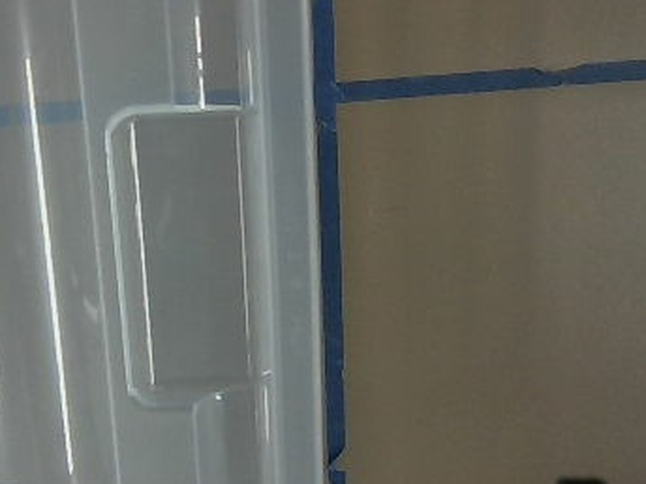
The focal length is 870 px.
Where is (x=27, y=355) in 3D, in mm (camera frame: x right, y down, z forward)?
(-150, 58, 435)

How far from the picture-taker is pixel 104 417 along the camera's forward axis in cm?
45.3

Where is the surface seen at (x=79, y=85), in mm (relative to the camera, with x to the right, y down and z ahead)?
(-114, -74, 399)

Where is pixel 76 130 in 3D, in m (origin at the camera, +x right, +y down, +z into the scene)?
(-0.118, -0.053, 0.405)

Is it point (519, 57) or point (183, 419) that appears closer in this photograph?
point (519, 57)

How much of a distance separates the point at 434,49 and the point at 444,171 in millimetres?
61

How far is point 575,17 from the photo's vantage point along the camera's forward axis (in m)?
0.430

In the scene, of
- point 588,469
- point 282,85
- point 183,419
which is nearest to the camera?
point 282,85

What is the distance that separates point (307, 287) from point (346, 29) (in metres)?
0.212

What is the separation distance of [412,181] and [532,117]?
0.066 meters

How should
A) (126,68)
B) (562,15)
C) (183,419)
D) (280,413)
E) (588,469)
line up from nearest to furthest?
(280,413) → (126,68) → (562,15) → (183,419) → (588,469)

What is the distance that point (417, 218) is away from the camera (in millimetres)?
448

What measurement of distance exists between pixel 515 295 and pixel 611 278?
5.1cm

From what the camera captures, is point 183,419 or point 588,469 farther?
point 588,469

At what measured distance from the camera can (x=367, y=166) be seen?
0.435 meters

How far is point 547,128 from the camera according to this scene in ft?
1.458

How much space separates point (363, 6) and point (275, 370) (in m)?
0.224

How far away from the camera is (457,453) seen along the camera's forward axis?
19.38 inches

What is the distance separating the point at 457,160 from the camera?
44.2 cm

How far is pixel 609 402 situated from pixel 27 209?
0.324 meters

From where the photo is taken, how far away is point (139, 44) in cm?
39.8

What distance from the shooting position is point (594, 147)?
0.452m

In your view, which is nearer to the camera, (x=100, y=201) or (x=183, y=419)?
(x=100, y=201)
